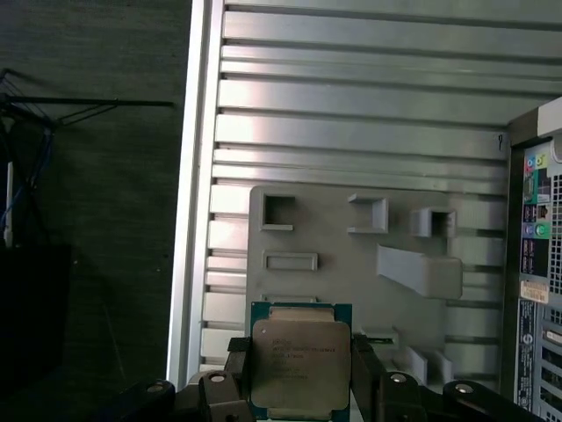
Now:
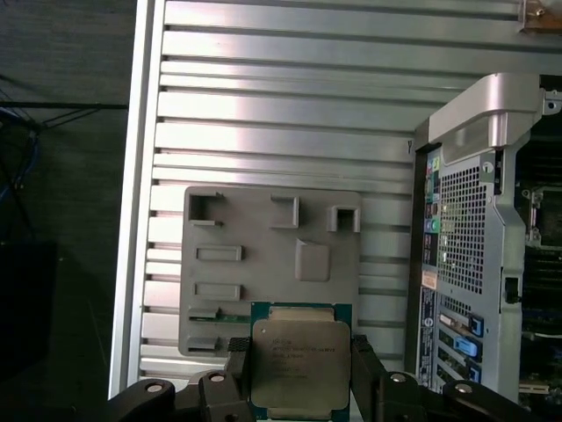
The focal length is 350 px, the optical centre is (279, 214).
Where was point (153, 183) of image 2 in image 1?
[212, 182]
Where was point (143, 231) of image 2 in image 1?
[202, 236]
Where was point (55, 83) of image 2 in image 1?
[69, 79]
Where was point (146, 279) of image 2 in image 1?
[205, 290]
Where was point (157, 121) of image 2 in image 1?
[217, 113]
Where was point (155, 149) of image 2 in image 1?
[215, 143]
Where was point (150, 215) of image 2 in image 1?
[209, 219]
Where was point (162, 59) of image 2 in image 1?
[222, 43]
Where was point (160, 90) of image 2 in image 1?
[220, 77]
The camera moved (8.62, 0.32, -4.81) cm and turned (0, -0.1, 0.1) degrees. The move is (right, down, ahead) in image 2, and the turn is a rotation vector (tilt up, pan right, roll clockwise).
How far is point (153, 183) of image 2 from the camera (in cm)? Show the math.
Same point in image 1: (212, 182)
Lens distortion: small
With the camera's turn undone = (212, 182) rotated by (0, 0.1, -0.1) degrees = (213, 182)
Disparity in x = 213 - 153 = 60 px
Pixels from centre = 213 - 279 = -66 px
Depth = (focal length × move right - pixels from centre × move ahead) / disparity = (350 × 8.62 - (-66) × (-4.81)) / 60 = (3017 - 317.46) / 60 = 2699.54 / 60 = 45.0 cm
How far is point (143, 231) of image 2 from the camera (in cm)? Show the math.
Same point in image 1: (202, 236)
Lens distortion: small
With the camera's turn undone = (202, 236) rotated by (0, 0.1, -0.1) degrees = (203, 236)
Disparity in x = 203 - 143 = 60 px
Pixels from centre = 203 - 279 = -76 px
Depth = (focal length × move right - pixels from centre × move ahead) / disparity = (350 × 8.62 - (-76) × (-4.81)) / 60 = (3017 - 365.56) / 60 = 2651.44 / 60 = 44.2 cm
